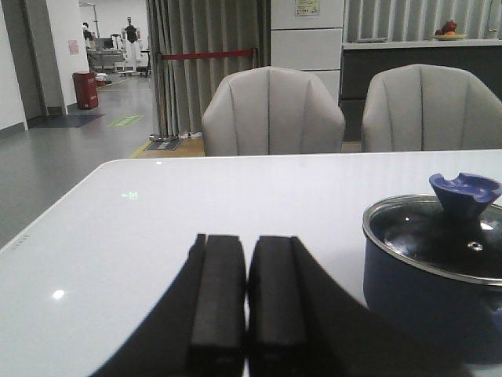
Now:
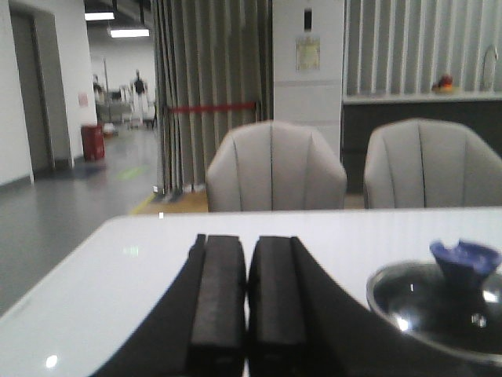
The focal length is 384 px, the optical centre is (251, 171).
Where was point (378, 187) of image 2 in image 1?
[376, 131]
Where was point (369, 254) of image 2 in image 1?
[365, 194]
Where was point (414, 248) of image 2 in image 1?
[410, 186]
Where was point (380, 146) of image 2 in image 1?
[380, 90]
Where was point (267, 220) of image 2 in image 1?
[263, 163]
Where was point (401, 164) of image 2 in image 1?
[401, 109]
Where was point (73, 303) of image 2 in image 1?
[71, 239]
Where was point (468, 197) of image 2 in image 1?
[466, 142]
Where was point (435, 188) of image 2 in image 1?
[434, 133]
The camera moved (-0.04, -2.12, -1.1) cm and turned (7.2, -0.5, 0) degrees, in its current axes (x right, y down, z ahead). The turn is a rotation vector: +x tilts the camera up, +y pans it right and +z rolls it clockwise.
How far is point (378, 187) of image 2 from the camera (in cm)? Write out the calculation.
Same point in image 1: (376, 131)
Lens distortion: small
Corrected for the turn = (376, 131) rotated by (-7.2, 0.5, 0) degrees = (379, 179)
Disparity in y = 179 − 187 = -8 px, too small to triangulate
Depth ≈ 126.0 cm
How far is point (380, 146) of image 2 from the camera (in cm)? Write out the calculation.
Same point in image 1: (380, 90)
Lens distortion: small
Corrected for the turn = (380, 90) rotated by (-7.2, 0.5, 0) degrees = (381, 139)
Disparity in y = 139 − 146 = -7 px, too small to triangulate
Depth ≈ 132.2 cm
